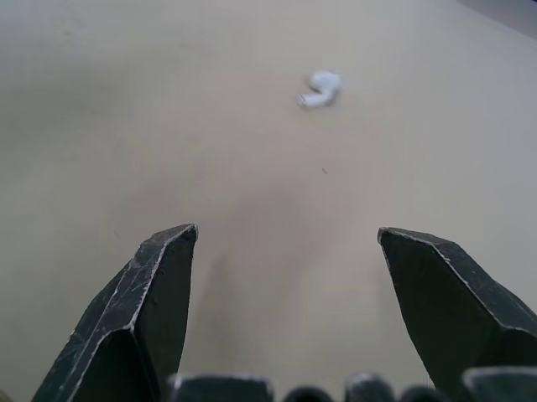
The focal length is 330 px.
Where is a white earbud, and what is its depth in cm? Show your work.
Pixel: (325, 83)
Endpoints: (309, 83), (334, 98)
Size in pixels = sqrt((334 - 309)^2 + (98 - 83)^2) = 29 px
True size: about 1.7 cm
Depth = focal length * true size / size in pixels = 330 * 1.7 / 29 = 19.3 cm
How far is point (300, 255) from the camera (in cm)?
12.2
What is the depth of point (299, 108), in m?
0.178
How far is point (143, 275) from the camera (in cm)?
6.7
